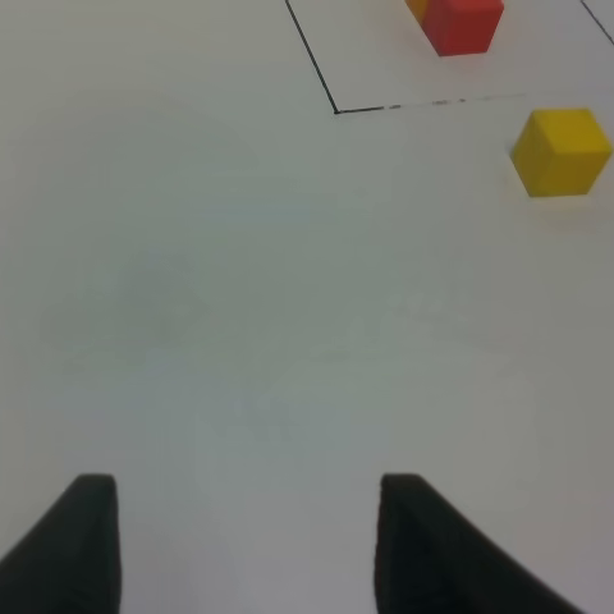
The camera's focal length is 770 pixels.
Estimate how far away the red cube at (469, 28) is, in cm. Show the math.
Actual size ≈ 5.4 cm
Edges: (424, 28), (495, 28)
Apparent size = 495 - 424 = 71 px
Depth = focal length · actual size / apparent size = 770 · 5.4 / 71 = 58.6 cm
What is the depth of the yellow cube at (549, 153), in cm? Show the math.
Actual size ≈ 6.1 cm
Edges: (512, 155), (611, 150)
Apparent size = √((611 - 512)² + (155 - 150)²) = 99 px
Depth = focal length · actual size / apparent size = 770 · 6.1 / 99 = 47.4 cm
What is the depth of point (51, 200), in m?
0.468
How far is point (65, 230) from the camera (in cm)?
45.4
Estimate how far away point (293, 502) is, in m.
0.359
